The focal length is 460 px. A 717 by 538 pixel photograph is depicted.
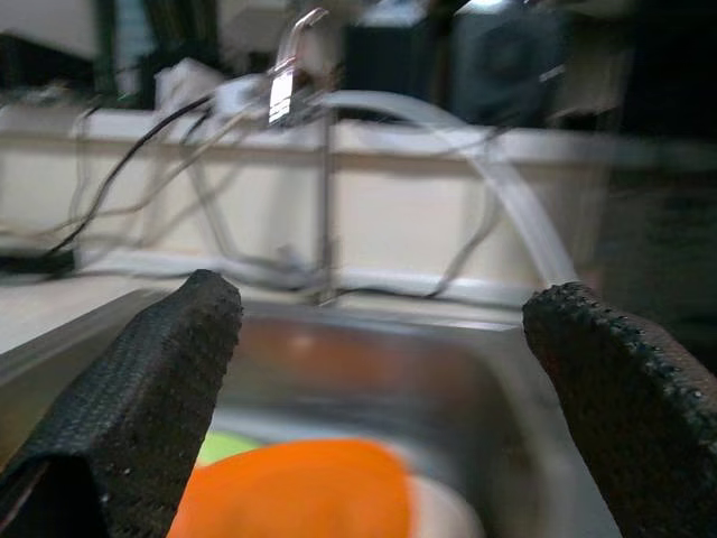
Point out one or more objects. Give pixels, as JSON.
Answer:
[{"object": "orange dish", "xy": [292, 488]}]

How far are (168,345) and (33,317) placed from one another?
0.56 metres

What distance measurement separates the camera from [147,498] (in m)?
0.06

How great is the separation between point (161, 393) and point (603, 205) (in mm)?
458

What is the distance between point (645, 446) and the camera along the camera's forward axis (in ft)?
0.21

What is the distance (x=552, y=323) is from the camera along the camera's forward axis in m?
0.09

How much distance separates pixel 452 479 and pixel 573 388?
16.84 inches

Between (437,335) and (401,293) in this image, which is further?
(401,293)

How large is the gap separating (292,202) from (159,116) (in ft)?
0.66

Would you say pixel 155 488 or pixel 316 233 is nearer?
pixel 155 488

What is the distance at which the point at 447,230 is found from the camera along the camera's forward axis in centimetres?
58.2

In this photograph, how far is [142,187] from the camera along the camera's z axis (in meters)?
0.64

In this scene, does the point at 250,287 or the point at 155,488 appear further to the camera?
the point at 250,287

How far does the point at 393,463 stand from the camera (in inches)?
16.72

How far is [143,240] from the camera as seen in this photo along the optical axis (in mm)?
661

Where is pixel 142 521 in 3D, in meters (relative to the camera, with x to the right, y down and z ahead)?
(-0.029, 0.036, 0.060)

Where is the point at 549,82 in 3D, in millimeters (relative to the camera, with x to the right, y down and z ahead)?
(235, -219, 539)

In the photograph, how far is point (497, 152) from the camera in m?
0.52
